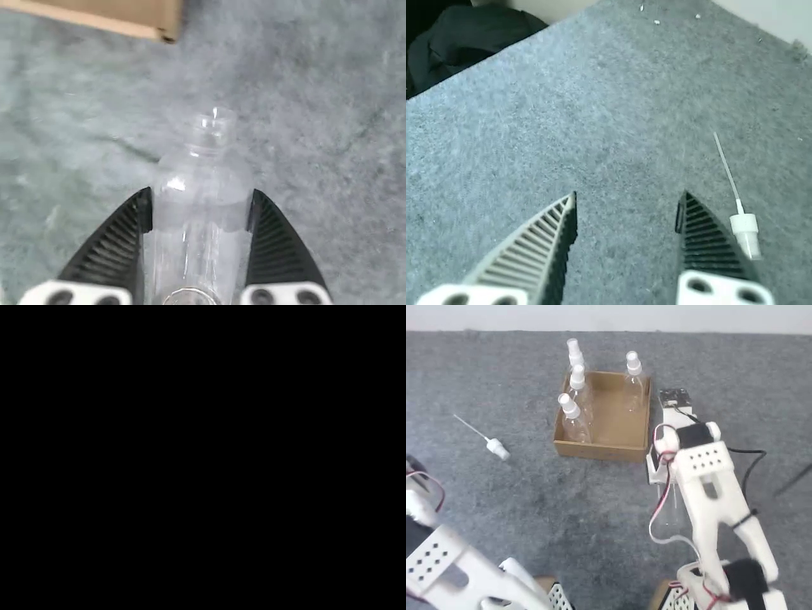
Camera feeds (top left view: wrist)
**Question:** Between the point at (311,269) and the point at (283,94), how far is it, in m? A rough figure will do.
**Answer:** approximately 0.13m

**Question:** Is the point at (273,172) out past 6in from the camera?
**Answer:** yes

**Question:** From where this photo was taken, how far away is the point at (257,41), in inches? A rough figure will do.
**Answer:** approximately 7in

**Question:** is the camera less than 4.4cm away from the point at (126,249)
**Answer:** no

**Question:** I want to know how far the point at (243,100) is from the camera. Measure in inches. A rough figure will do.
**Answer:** approximately 8in

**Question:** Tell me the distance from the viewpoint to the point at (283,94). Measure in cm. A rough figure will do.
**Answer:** approximately 19cm

